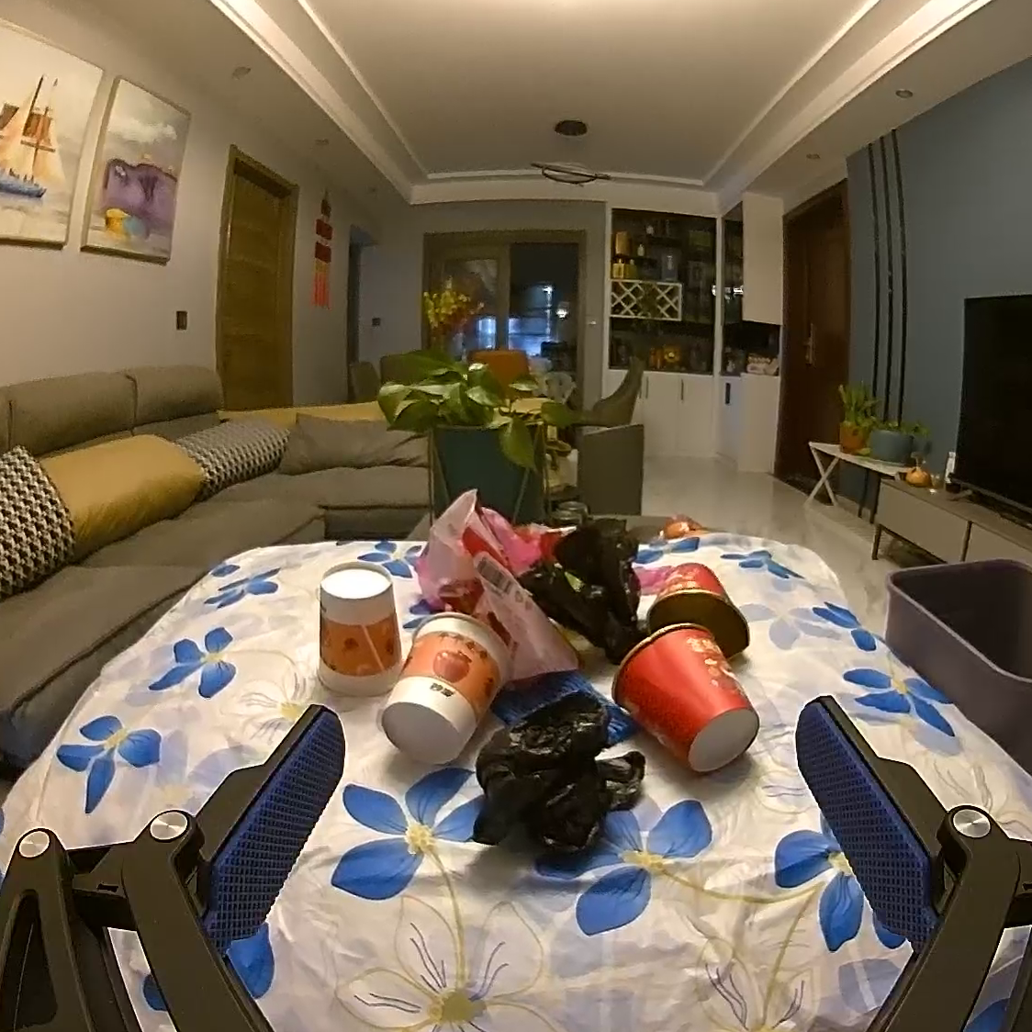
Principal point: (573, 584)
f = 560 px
- What is the 3D position of the red cup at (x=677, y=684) relative to the camera, given as x, y, z in m with axes x forward, y right, z up?
= (0.332, 0.064, -0.078)
- quick one: x, y, z of the potted plant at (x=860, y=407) from the camera in m? axes x forward, y right, z up.
= (2.771, 1.621, 0.839)
